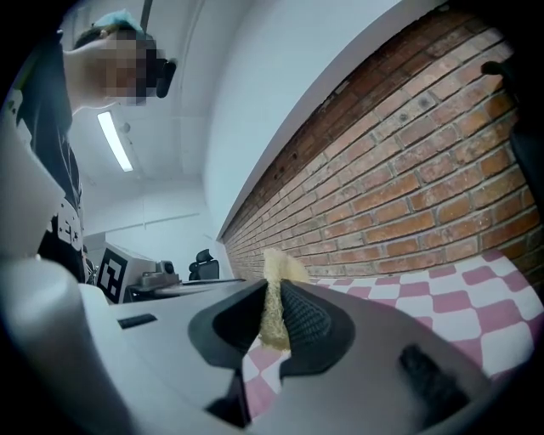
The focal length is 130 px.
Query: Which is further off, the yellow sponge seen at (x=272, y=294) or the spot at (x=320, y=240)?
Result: The spot at (x=320, y=240)
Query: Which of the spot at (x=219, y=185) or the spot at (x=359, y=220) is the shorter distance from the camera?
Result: The spot at (x=359, y=220)
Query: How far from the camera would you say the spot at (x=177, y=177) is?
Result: 2.58 metres
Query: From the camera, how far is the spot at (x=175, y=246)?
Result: 2.23 metres
